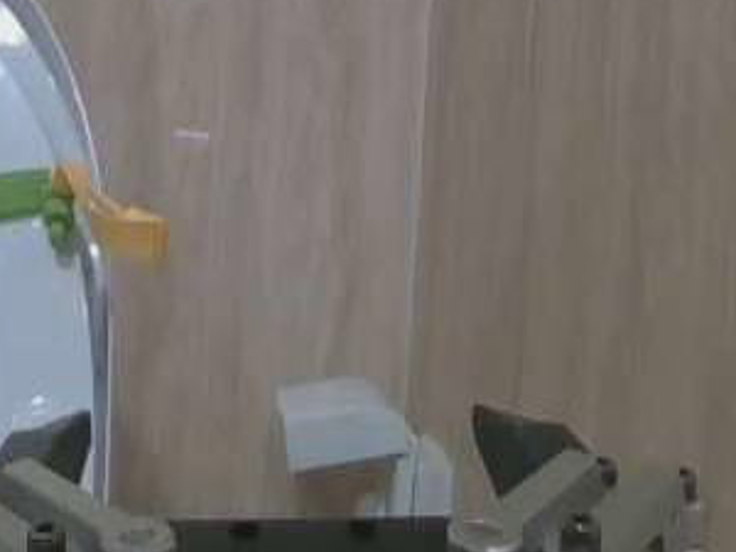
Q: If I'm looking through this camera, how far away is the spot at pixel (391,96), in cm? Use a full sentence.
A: In camera coordinates, the spot at pixel (391,96) has a depth of 88.0 centimeters.
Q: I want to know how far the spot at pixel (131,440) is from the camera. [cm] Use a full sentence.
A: The camera depth at the spot at pixel (131,440) is 83.0 centimeters.
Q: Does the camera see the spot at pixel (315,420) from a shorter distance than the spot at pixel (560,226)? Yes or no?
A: no
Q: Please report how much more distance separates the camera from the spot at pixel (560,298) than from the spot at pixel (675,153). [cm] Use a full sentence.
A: From the viewpoint, the spot at pixel (560,298) is farther than the spot at pixel (675,153) by approximately 11.1 centimeters.
